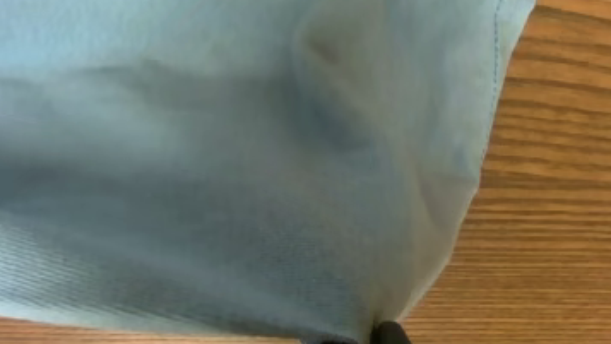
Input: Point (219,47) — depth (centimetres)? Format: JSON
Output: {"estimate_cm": 19.7}
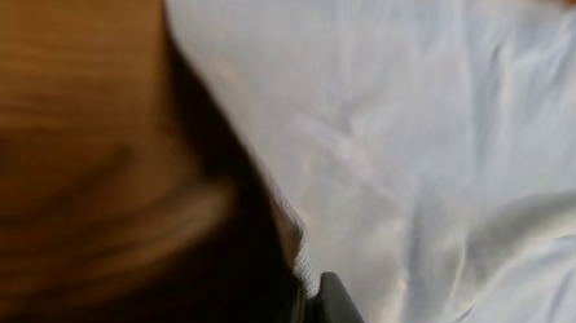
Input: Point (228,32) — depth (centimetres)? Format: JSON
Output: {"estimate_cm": 14.9}
